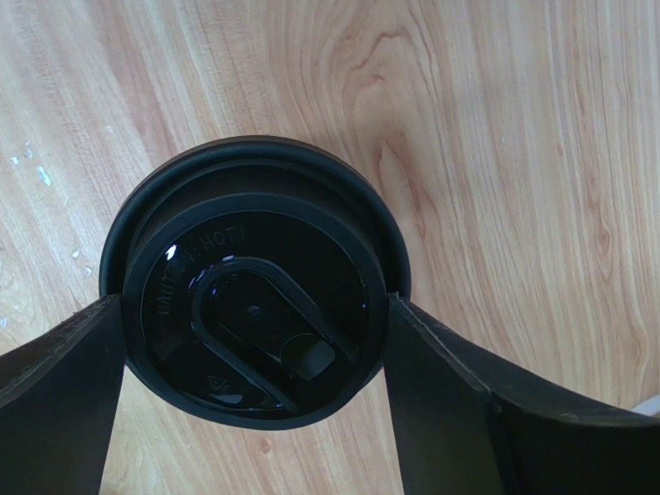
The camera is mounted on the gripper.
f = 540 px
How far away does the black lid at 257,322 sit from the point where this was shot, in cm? 14.3 centimetres
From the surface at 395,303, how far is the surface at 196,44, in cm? 13.9 centimetres
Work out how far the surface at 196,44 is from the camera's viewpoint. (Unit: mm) 210 millimetres
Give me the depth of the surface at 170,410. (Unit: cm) 27.0 centimetres
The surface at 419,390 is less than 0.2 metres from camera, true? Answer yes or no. yes
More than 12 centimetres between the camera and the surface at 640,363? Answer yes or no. yes
